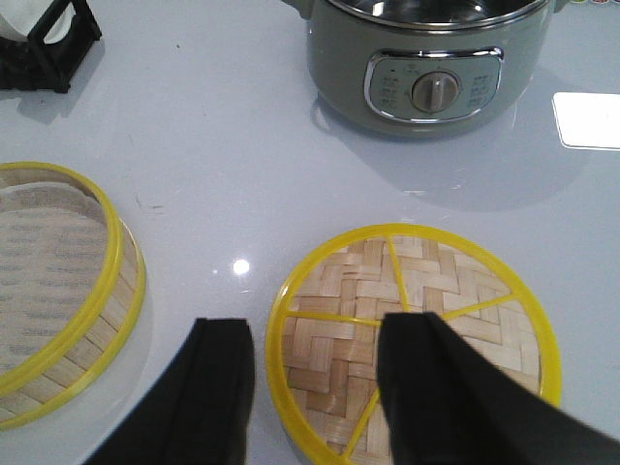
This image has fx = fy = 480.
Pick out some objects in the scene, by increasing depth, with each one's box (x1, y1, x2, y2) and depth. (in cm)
round woven bamboo basket: [265, 224, 561, 465]; 37.0 cm
round woven bamboo basket: [0, 162, 145, 429]; 40.6 cm
white rectangular card: [553, 92, 620, 150]; 51.8 cm
black rack: [0, 0, 102, 93]; 58.2 cm

